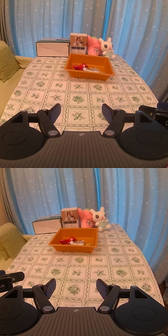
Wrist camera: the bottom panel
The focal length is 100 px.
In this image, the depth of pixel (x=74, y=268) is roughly 453 millimetres.
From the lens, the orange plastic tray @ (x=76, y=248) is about 526 millimetres away.
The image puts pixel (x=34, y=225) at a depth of 761 millimetres.
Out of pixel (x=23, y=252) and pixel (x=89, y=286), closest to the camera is pixel (x=89, y=286).
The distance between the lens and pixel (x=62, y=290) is 353 millimetres.
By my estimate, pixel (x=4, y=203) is 1100 millimetres from the camera.
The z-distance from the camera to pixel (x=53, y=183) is 849 millimetres.
